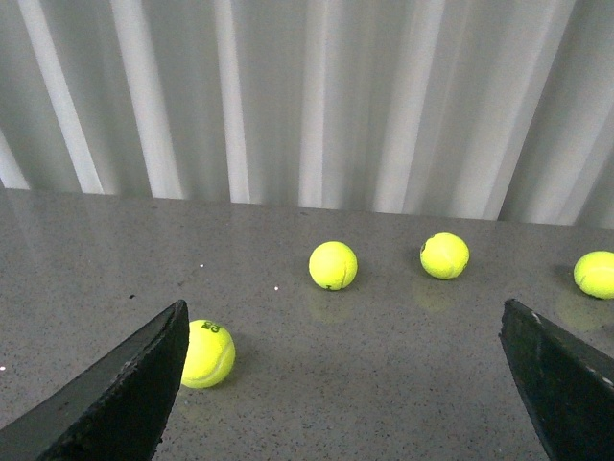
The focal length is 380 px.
Which way should I jog the tool to line it up with the ball at column 209, row 357, left or right?
a. right
b. left
b
The ball at column 209, row 357 is how far from the camera?
a. 56.0 centimeters
b. 36.4 centimeters
b
